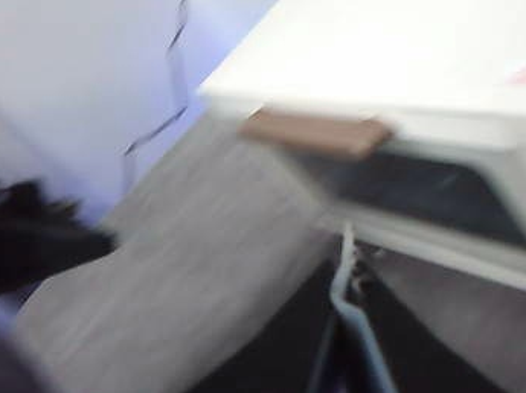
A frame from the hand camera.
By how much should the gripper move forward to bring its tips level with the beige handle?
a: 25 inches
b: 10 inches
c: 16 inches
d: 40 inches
b
